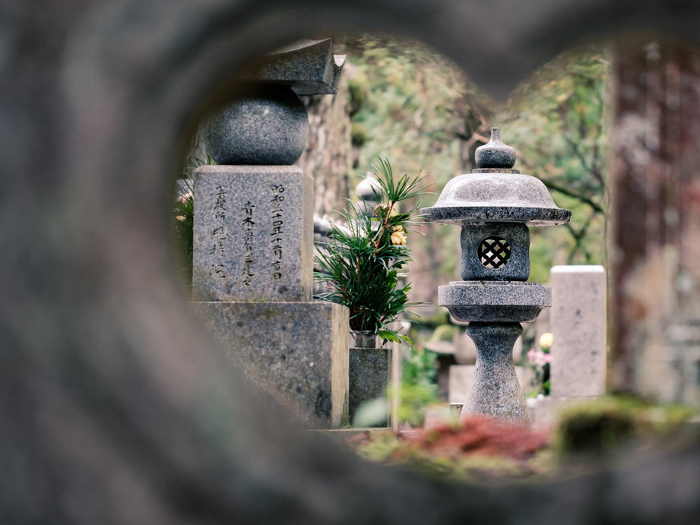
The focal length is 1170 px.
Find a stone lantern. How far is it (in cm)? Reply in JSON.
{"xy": [494, 271], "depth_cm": 468.4}
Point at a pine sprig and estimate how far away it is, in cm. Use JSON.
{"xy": [372, 255], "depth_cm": 463.8}
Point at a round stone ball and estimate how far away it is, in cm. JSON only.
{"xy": [258, 127], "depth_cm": 405.5}
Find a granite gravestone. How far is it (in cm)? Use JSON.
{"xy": [268, 241], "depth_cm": 409.2}
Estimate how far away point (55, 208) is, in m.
2.092
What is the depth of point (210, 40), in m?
2.108
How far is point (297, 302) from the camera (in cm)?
404.5
